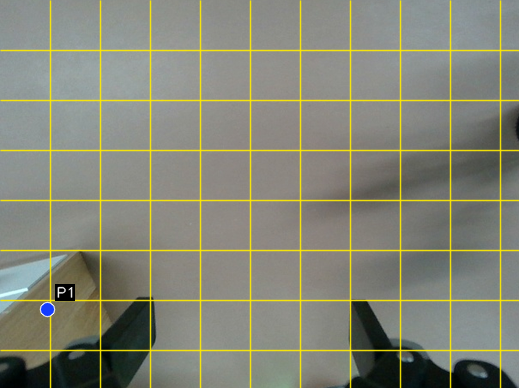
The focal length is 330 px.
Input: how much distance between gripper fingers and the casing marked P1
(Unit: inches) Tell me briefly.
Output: Estimated at 16.9 in.
